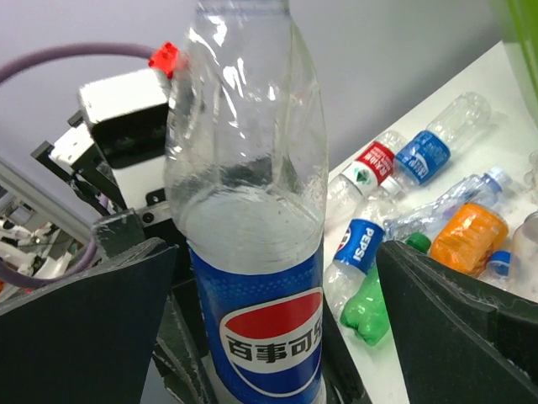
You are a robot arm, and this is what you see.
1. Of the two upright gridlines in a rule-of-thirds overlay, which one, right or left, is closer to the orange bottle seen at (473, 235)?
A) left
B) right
B)
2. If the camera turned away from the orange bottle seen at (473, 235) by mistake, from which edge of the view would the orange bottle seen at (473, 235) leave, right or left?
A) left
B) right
B)
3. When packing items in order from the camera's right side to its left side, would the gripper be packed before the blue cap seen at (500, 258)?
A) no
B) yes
A)
